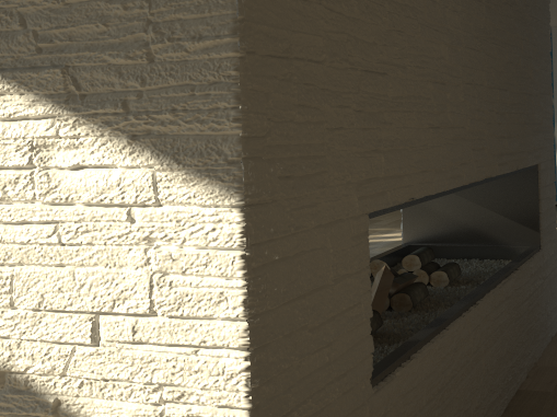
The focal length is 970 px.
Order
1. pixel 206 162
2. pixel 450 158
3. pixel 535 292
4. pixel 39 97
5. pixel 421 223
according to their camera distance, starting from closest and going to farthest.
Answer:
1. pixel 206 162
2. pixel 39 97
3. pixel 450 158
4. pixel 535 292
5. pixel 421 223

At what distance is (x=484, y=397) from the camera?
132 inches

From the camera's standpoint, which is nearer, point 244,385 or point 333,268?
point 244,385

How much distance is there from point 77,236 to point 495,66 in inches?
89.4

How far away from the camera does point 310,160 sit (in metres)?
1.91

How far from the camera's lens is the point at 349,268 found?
83.3 inches

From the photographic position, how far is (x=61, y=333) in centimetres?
181

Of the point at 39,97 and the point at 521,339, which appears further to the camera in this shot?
the point at 521,339

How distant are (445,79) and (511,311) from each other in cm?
130

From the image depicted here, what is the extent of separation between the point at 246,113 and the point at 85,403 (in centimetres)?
62

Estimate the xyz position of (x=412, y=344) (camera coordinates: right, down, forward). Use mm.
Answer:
(362, 366, 2656)

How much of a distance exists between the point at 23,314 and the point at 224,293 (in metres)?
0.43

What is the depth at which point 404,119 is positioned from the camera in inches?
98.9

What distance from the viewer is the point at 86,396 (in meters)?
1.81

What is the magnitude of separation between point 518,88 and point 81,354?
9.02 feet

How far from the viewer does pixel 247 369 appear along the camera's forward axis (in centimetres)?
167

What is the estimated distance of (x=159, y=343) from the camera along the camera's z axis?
1.73m

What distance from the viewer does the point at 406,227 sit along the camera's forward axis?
4883mm

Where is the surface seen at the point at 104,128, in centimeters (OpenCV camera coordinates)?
(-31, -14, 174)

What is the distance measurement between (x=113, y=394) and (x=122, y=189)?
1.22 feet

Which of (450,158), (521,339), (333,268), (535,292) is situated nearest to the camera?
(333,268)

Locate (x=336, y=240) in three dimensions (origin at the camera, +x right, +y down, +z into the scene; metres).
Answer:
(0.12, 0.07, 2.05)

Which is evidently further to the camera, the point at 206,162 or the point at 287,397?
the point at 287,397
